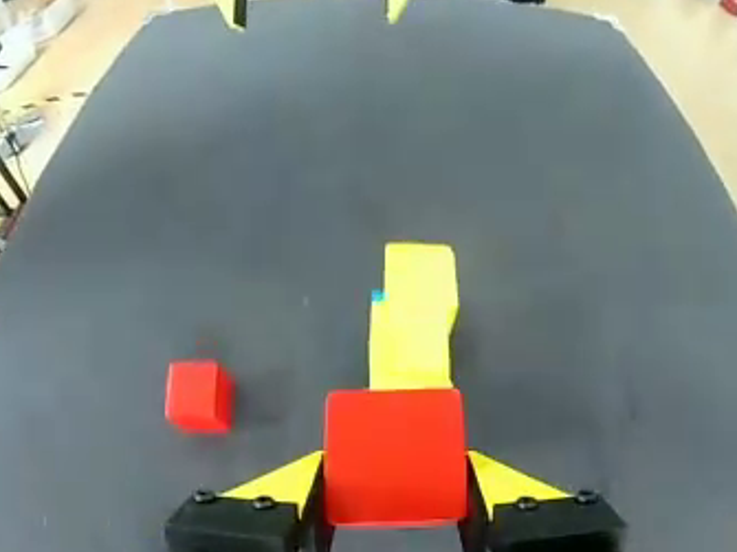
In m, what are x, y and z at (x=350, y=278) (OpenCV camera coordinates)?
(-0.011, 0.001, 0.302)

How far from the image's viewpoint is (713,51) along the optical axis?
6.839 feet

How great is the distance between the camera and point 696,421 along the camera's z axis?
23.6cm

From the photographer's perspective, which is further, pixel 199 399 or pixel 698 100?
pixel 698 100

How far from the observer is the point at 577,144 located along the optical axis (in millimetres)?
377

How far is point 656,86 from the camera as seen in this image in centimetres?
44.5

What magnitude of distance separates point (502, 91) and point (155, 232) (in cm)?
33.8

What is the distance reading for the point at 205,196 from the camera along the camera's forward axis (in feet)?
1.13

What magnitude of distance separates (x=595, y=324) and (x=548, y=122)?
210 millimetres

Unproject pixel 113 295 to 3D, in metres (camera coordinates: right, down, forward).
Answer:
(-0.183, 0.013, 0.298)

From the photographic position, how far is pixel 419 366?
0.565 ft

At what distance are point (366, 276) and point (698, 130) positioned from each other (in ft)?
6.78

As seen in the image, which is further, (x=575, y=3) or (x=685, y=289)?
(x=575, y=3)

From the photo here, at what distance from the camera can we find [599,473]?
225mm

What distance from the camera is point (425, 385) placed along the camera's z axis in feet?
0.56

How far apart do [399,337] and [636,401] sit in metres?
0.18

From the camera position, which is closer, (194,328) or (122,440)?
(122,440)
